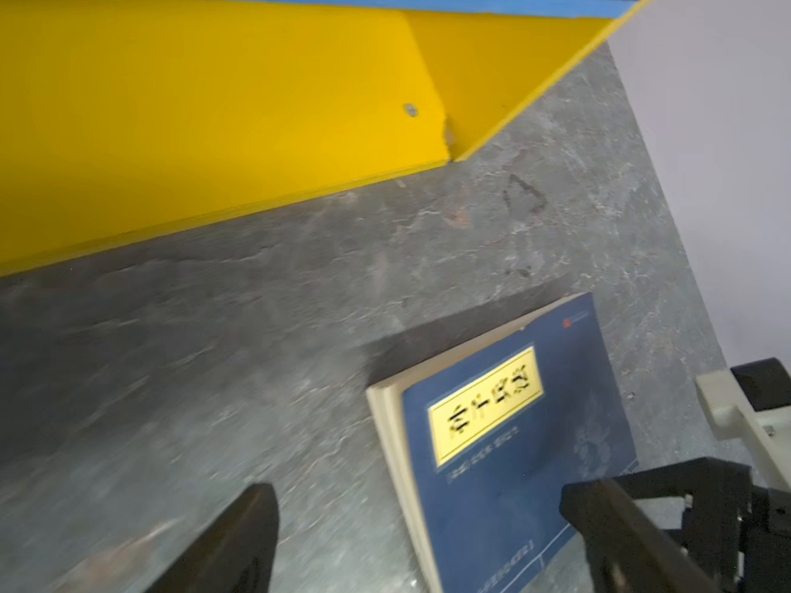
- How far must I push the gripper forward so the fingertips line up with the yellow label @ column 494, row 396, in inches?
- roughly 4.9 inches
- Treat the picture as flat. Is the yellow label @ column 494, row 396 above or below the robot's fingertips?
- above
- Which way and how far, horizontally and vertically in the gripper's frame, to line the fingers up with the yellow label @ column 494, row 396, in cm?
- 4.5 centimeters to the right, 8.0 centimeters down
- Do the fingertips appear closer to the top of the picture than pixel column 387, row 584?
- yes
